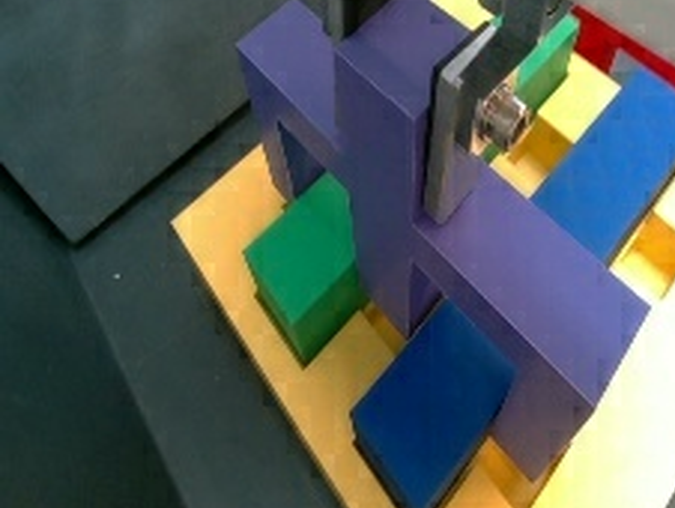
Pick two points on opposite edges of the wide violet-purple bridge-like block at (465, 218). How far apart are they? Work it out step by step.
True size: about 15.5 cm
Edges: (283, 8), (606, 381)
Size in the image = sqrt((606 - 283)^2 + (381 - 8)^2) = 493 px
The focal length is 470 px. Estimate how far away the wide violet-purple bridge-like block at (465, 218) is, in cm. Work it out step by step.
Depth = focal length * true size / size in the image = 470 * 15.5 / 493 = 14.8 cm
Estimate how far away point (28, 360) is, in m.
0.211
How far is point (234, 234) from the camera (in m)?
0.244
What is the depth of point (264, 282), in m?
0.201
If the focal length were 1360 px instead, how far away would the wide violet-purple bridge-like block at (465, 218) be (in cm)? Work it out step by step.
Depth = focal length * true size / size in the image = 1360 * 15.5 / 493 = 42.8 cm
